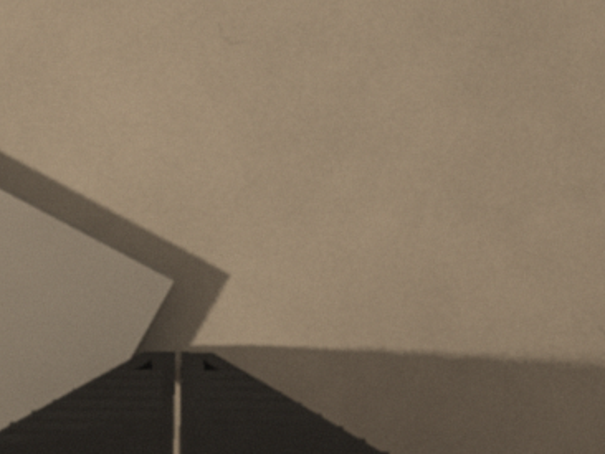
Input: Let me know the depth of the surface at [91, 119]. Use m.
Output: 0.140 meters.
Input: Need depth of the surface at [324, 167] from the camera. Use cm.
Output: 14.8 centimeters.
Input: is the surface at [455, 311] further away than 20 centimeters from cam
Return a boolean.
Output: False
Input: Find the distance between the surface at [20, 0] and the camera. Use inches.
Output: 5.3 inches.
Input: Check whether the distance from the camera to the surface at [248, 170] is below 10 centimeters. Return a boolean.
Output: False
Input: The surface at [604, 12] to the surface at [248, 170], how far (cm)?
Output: 5.8 centimeters.
